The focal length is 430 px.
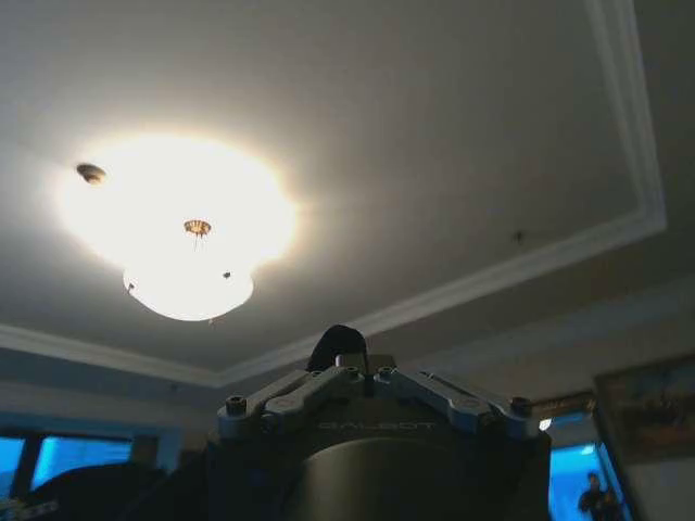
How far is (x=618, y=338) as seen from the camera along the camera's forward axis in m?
2.76

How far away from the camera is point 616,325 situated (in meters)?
2.76

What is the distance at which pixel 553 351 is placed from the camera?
294.0 centimetres

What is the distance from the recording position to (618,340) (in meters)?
2.77

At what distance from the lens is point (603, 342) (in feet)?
9.20
